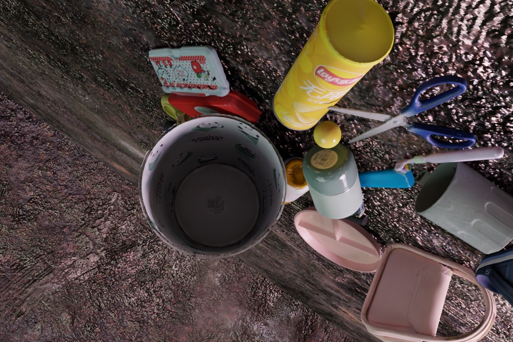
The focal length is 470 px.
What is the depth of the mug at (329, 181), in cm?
75.4
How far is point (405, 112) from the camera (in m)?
0.508
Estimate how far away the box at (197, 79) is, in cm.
78.7
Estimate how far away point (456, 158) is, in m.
0.558
